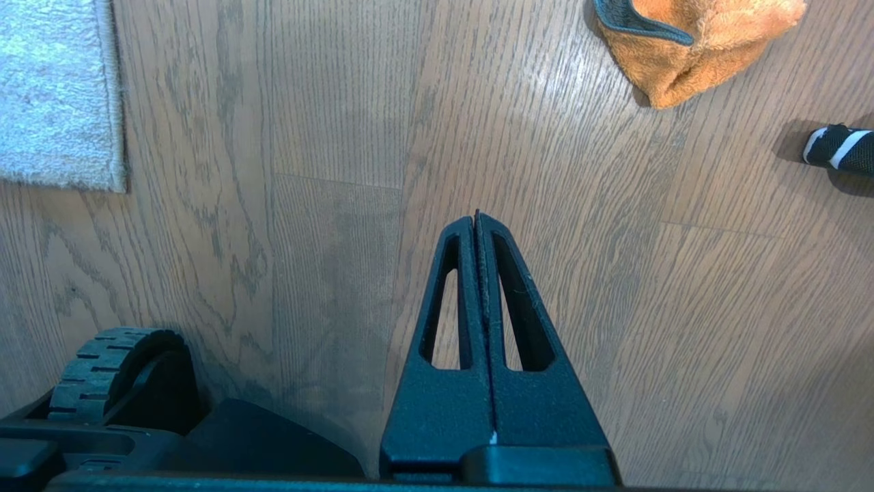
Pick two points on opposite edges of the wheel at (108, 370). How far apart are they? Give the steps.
Physical span ≈ 6.2 cm
Edges: (85, 343), (126, 391)
Span in pixels = √((126 - 85)² + (391 - 343)²) = 63 px
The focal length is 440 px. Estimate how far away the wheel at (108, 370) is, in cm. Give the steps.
Distance = focal length × physical span / span in pixels = 440 × 6.2 / 63 = 43.3 cm
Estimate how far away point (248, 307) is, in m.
0.483
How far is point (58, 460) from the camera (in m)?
0.326
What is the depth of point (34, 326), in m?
0.506
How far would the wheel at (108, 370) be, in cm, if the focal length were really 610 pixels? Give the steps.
Distance = focal length × physical span / span in pixels = 610 × 6.2 / 63 = 60.0 cm
